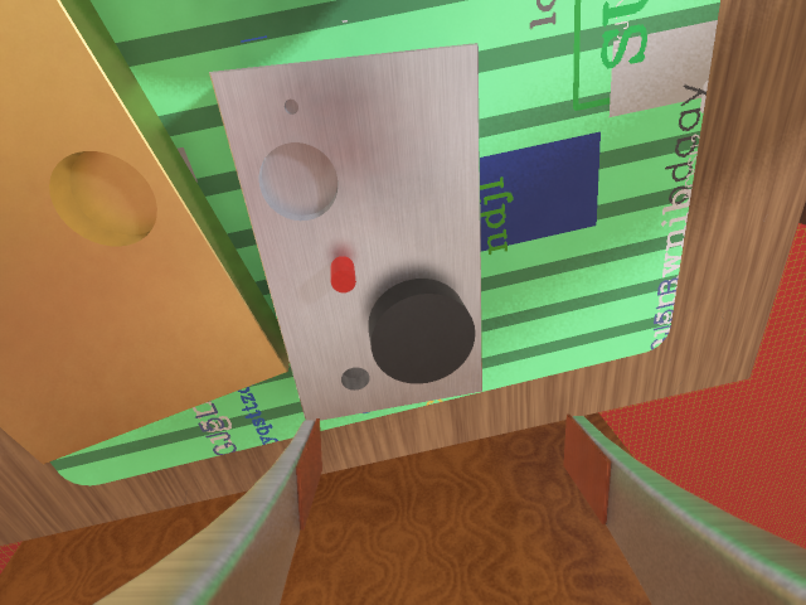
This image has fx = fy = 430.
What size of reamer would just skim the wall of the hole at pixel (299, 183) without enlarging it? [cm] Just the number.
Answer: 2.8
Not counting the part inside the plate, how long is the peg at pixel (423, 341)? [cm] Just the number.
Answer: 1.5
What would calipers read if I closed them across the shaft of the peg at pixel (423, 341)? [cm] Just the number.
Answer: 4.4
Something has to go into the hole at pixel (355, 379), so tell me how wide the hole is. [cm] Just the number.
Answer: 1.3
